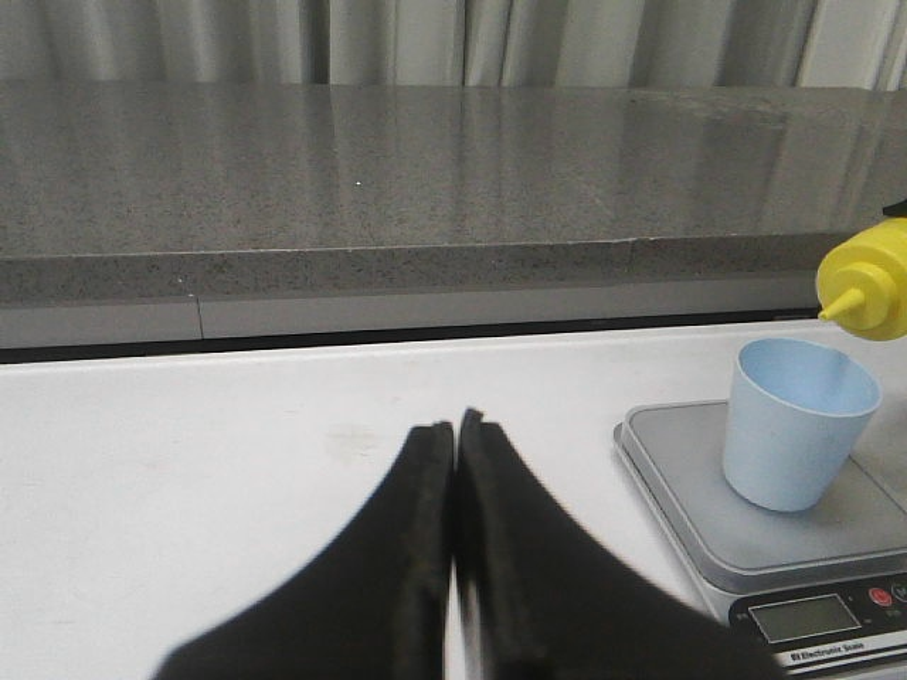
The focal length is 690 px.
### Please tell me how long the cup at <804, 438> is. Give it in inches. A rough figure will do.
around 4 in

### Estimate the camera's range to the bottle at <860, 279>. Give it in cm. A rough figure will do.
around 39 cm

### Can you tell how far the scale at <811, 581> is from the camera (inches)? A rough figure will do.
around 15 in

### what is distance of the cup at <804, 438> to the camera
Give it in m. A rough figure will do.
around 0.38 m

